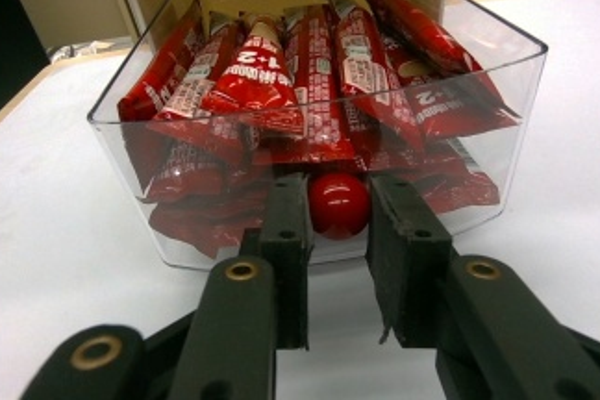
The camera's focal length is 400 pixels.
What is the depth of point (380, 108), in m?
0.098
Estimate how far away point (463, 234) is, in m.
0.167
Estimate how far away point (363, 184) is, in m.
0.103
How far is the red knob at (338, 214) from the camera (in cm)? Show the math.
Real span ≈ 1.6 cm
Edges: (338, 173), (338, 239)
Apparent span = 239 - 173 = 66 px
Distance from the camera = focal length · real span / apparent span = 400 · 1.6 / 66 = 9.7 cm
